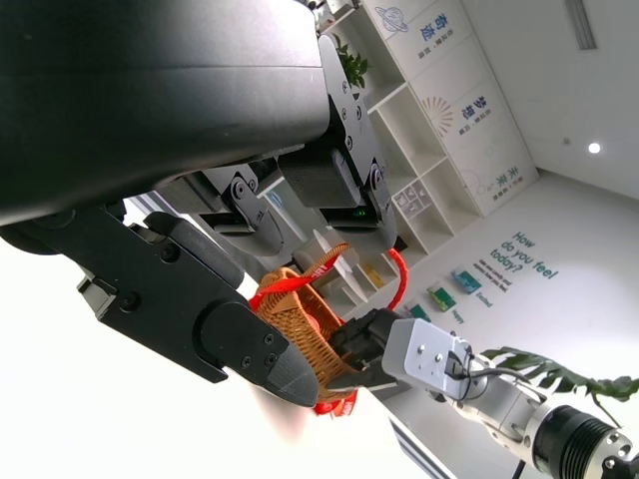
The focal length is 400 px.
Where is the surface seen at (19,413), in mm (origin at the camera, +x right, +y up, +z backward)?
(-171, -98, -219)

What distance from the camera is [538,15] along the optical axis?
271.8cm

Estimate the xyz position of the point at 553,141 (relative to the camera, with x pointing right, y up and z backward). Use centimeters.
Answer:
(203.2, 87.4, -349.0)

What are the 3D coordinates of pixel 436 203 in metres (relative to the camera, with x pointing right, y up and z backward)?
(1.168, 0.380, -4.137)

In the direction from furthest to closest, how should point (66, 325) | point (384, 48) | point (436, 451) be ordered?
point (384, 48)
point (436, 451)
point (66, 325)

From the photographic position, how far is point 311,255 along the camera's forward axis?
341.5cm

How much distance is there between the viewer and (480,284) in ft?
11.56

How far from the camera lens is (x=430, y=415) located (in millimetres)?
2953

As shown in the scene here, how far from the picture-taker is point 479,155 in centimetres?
385.0

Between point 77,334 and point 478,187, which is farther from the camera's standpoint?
point 478,187

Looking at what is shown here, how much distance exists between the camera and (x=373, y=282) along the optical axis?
4.30m

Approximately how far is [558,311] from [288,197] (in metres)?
2.63

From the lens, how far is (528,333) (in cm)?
292.1

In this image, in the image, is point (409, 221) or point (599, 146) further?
point (409, 221)

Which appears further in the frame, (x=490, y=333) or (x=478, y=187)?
(x=478, y=187)

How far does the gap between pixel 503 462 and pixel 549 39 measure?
2.87m

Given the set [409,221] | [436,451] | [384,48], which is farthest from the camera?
[409,221]

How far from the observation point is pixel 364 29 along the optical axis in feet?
11.35

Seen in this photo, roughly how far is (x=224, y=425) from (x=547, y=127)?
12.653ft

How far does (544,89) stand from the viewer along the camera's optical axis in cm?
314.2

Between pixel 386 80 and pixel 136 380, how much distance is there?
151.64 inches

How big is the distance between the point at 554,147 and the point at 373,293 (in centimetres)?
225.0

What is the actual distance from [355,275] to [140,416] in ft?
13.16
